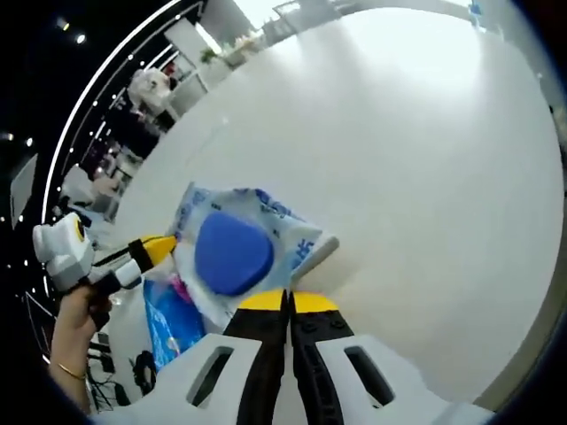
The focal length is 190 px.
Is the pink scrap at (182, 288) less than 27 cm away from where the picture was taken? yes
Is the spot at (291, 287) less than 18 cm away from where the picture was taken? yes
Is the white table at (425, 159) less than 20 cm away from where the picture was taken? yes
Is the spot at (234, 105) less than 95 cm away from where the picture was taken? yes
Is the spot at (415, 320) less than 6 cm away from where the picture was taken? no
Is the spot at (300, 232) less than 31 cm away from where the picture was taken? yes
